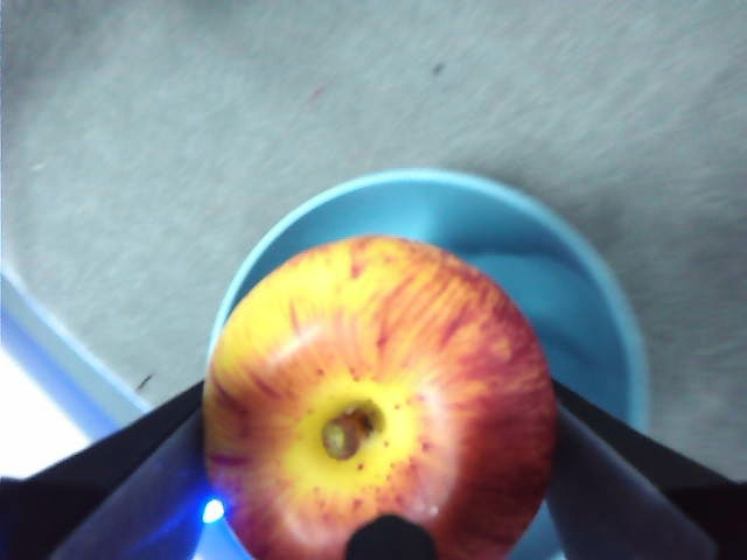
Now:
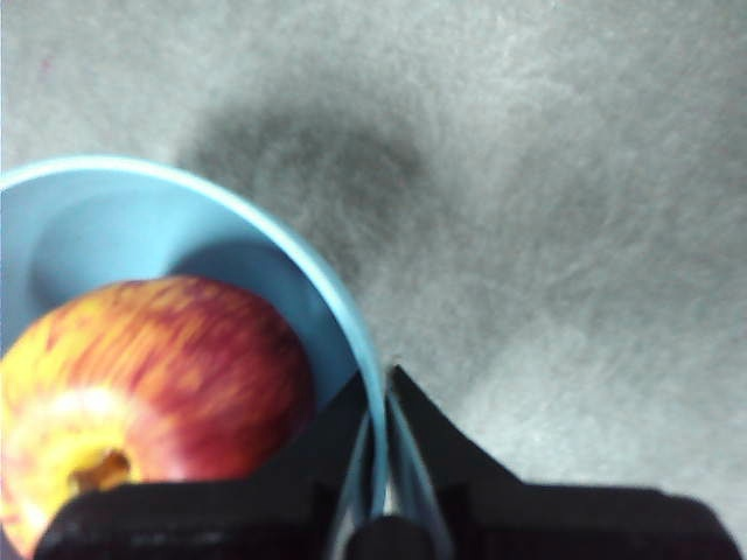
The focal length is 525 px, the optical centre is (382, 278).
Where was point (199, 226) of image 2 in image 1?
[459, 232]
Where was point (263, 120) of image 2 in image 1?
[497, 172]
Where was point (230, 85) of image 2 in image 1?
[478, 141]
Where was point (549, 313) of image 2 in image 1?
[699, 376]
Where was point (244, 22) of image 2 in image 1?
[505, 100]
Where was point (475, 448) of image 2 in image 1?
on the gripper
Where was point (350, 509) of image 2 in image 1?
on the gripper
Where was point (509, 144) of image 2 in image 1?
[694, 238]
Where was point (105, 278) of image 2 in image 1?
hidden
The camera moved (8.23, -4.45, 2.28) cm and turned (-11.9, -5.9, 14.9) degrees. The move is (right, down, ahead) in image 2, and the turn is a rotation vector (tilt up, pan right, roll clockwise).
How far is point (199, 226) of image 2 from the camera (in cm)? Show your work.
Same point in image 1: (459, 232)
Lens distortion: small
Without the rotation = (459, 232) rotated by (11.9, 5.9, -14.9) degrees = (489, 90)
Disparity in x = 489 - 199 = 290 px
Pixels from centre = 489 - 382 = 107 px
Depth = (focal length · move right - pixels from centre · move ahead) / disparity = (525 · 8.23 - 107 · 2.28) / 290 = (4320.75 - 243.96) / 290 = 4076.79 / 290 = 14.1 cm
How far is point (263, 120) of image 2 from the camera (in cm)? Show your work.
Same point in image 1: (497, 172)
Lens distortion: small
Without the rotation = (497, 172) rotated by (11.9, 5.9, -14.9) degrees = (516, 11)
Disparity in x = 516 - 263 = 253 px
Pixels from centre = 516 - 382 = 134 px
Depth = (focal length · move right - pixels from centre · move ahead) / disparity = (525 · 8.23 - 134 · 2.28) / 253 = (4320.75 - 305.52) / 253 = 4015.23 / 253 = 15.9 cm
